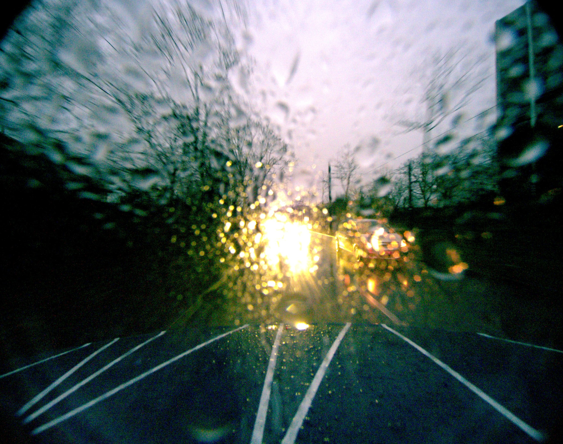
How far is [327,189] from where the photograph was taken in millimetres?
27891

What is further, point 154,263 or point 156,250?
point 156,250

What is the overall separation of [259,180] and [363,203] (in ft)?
153

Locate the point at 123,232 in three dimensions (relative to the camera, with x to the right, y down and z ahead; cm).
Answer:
(-497, 26, 615)

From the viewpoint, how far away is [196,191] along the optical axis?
16.4 metres

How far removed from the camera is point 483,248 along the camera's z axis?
9711mm

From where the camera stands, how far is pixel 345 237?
8640mm

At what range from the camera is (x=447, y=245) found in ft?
37.2

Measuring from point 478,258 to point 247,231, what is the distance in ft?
59.3

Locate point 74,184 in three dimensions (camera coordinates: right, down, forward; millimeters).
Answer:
(-6121, -1182, 5826)

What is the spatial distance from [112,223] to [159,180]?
15.7 feet

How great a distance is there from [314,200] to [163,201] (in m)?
30.7

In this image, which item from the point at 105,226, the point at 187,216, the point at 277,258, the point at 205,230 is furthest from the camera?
the point at 277,258

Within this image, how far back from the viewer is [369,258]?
7.46 metres

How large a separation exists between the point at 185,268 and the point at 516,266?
33.1 ft

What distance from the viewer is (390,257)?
730cm

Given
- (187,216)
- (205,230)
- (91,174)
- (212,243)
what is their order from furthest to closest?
1. (187,216)
2. (205,230)
3. (212,243)
4. (91,174)

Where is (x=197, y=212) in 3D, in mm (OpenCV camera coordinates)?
(-6672, -902, 15498)

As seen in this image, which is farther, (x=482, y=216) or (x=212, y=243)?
(x=482, y=216)

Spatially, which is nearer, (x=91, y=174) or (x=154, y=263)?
(x=154, y=263)

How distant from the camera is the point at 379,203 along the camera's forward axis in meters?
50.4

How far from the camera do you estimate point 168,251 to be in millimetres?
6557

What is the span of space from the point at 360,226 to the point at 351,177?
11.0 m
